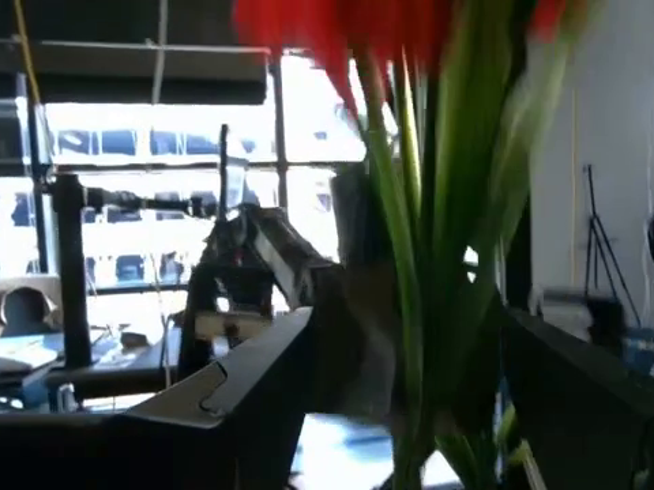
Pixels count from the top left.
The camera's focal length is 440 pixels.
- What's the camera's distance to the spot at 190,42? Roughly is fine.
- Depth: 3.0 m.
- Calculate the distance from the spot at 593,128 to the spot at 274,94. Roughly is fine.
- 2.4 m
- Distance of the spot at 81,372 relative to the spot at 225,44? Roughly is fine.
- I'd say 2.7 m.
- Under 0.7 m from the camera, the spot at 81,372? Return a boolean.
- false
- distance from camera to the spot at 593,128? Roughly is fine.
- About 3.1 m from the camera.
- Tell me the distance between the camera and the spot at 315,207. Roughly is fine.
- Somewhere near 3.3 m.
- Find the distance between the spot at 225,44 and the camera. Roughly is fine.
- 3.1 m.
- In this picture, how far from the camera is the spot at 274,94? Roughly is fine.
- The spot at 274,94 sits about 3.2 m away.
